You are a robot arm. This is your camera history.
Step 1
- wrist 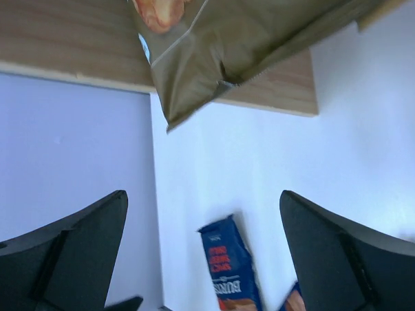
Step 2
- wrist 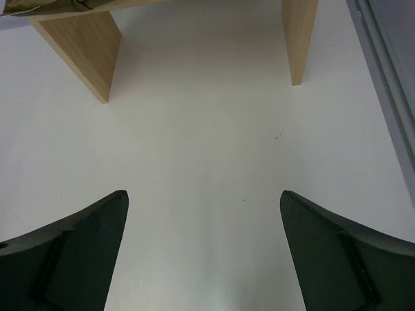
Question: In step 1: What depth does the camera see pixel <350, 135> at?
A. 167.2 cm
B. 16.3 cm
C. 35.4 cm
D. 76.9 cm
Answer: C. 35.4 cm

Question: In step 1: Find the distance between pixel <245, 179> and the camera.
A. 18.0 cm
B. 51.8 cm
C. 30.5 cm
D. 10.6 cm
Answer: B. 51.8 cm

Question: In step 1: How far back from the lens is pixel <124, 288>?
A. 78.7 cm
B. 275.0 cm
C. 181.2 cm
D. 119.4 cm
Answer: A. 78.7 cm

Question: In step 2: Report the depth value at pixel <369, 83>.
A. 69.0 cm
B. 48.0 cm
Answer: B. 48.0 cm

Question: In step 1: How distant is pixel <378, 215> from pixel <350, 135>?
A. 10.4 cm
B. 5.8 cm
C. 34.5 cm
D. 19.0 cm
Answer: A. 10.4 cm

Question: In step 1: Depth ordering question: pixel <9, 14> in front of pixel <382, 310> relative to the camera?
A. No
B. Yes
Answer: A. No

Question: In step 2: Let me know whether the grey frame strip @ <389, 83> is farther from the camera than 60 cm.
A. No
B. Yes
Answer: A. No

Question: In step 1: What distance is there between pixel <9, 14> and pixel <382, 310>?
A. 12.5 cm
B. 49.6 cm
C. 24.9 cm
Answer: C. 24.9 cm

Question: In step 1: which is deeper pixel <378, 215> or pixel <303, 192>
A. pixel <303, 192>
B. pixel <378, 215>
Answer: A. pixel <303, 192>

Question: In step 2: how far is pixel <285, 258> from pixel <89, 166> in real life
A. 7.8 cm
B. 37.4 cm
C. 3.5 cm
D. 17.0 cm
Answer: B. 37.4 cm

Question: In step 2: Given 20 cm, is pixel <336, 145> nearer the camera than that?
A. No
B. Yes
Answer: A. No

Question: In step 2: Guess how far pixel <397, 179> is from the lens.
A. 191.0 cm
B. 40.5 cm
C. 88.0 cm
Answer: B. 40.5 cm

